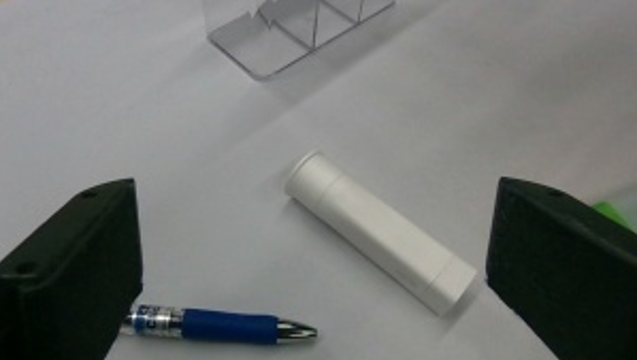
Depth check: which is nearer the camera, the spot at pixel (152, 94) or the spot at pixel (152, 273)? the spot at pixel (152, 273)
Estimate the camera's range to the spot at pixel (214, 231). 217 mm
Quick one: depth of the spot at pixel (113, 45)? 286 mm
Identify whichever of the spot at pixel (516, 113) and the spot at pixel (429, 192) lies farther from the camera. the spot at pixel (516, 113)
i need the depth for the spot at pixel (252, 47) 260 mm
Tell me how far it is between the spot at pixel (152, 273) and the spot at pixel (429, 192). 140 mm
